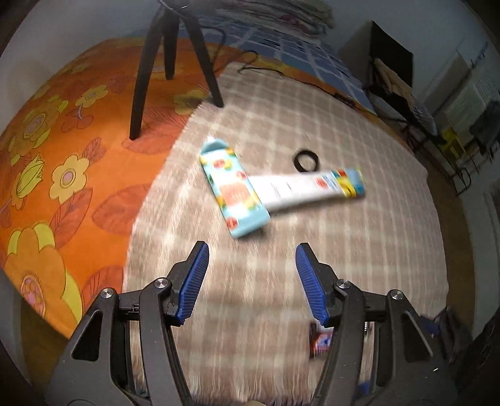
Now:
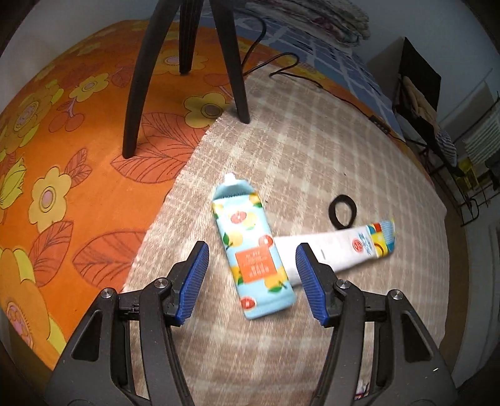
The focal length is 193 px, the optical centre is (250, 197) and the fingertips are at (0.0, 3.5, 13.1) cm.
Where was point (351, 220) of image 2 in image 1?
[315, 168]
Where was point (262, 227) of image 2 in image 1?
[237, 168]
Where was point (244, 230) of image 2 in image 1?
[224, 170]
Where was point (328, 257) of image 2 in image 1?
[294, 189]
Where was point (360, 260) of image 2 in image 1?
[325, 194]
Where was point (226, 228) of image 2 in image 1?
[211, 171]
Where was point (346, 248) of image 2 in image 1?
[311, 185]
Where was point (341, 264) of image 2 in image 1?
[307, 195]
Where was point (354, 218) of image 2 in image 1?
[318, 166]
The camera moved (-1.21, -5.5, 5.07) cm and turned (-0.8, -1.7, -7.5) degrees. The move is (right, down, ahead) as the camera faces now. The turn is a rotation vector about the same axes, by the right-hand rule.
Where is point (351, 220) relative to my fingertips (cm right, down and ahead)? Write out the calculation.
In image 1: (315, 168)
Lens distortion: too large to triangulate
Estimated depth ≈ 18.4 cm
Right of the camera ≈ 10.7 cm
Down from the camera ≈ 2.4 cm
Offset = (right, down, depth) - fingertips = (10.7, 2.4, 18.4) - (0.0, 3.5, 13.1) = (10.7, -1.1, 5.3) cm
Is that point where the fingertips would close? no
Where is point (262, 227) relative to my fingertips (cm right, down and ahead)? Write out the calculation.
In image 1: (237, 168)
Lens distortion: small
Without the rotation = (237, 168) rotated by (0.8, 1.7, 7.5) degrees = (247, 164)
Parallax in y = 164 - 227 = -63 px
Pixels from centre = 164 - 197 = -33 px
Depth = (focal length * move down - pixels from centre * move ahead) / parallax = (193 * (-5.5) - (-33) * 5.07) / (-63) = (-1061.5 - (-167.31)) / (-63) = -894.19 / (-63) = 14.2 cm
Right of the camera = (x - centre x) * depth / focal length = (262 - 250) * 14.2 / 193 = 0.9 cm
Down from the camera = (y - centre y) * depth / focal length = (227 - 197) * 14.2 / 193 = 2.2 cm
Offset = (right, down, depth) - fingertips = (0.9, 2.2, 14.2) - (0.0, 3.5, 13.1) = (0.9, -1.3, 1.1) cm
Is that point where the fingertips would close? maybe
